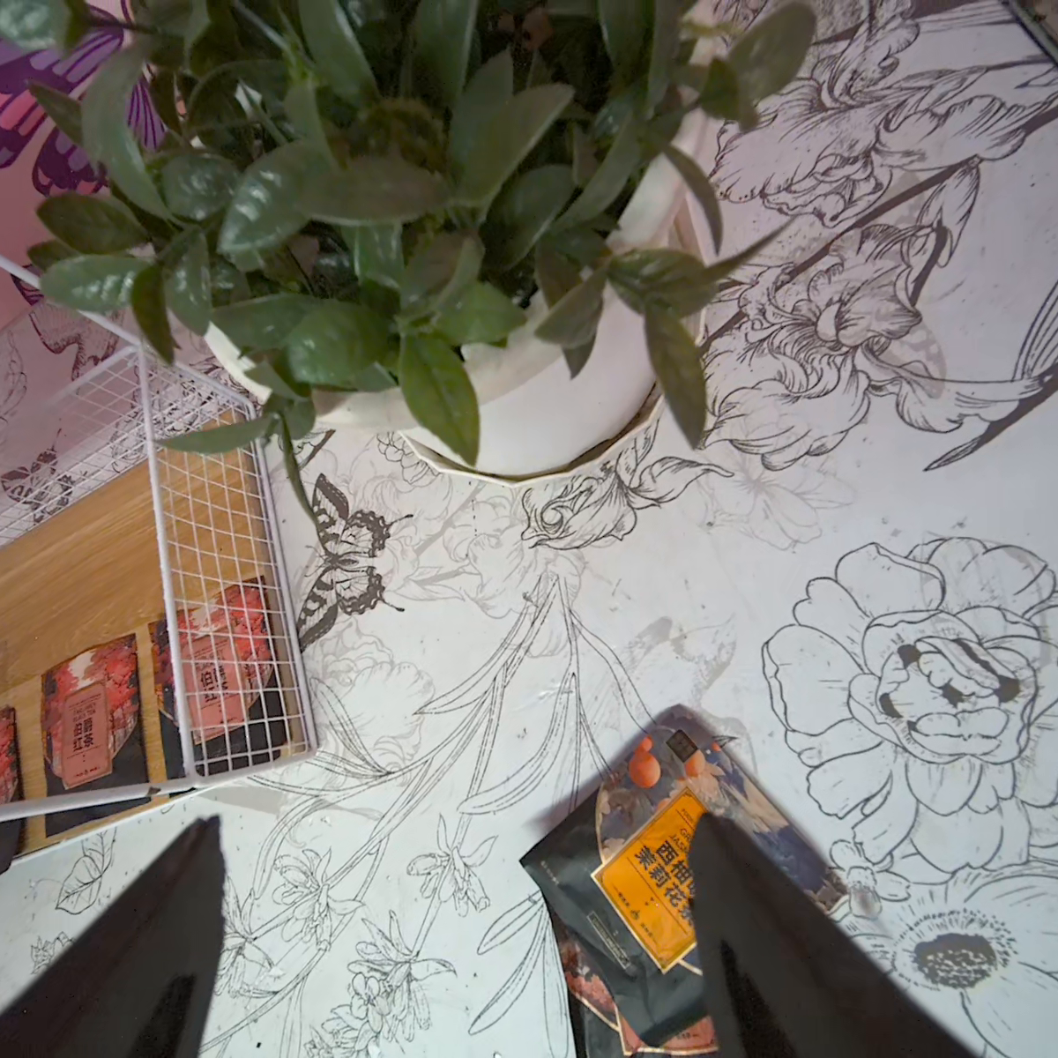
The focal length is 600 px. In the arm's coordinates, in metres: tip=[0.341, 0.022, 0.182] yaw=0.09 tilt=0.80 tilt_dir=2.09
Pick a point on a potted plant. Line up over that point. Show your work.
Potted plant: pixel (403, 189)
Going straight down, the gripper lands at: (621, 751)
Error right in the image ~ -0.004 m
Error up in the image ~ 0.104 m
Image right, in the arm's axes = (cos(yaw), sin(yaw)) = (cos(0.09), sin(0.09)) = (0.996, 0.090)
Image up, in the arm's axes = (-sin(yaw), cos(yaw)) = (-0.090, 0.996)
Move = error right * image right + error up * image up = -0.004 * (0.996, 0.090) + 0.104 * (-0.090, 0.996) = (-0.013, 0.103) m
New position = tip + move = (0.341, 0.022) + (-0.013, 0.103) = (0.328, 0.125) m
Length of the move = sqrt((-0.013)**2 + 0.103**2) = 0.104 m
Lined up already (within 0.02 m)? 0.104 >= 0.02, so no
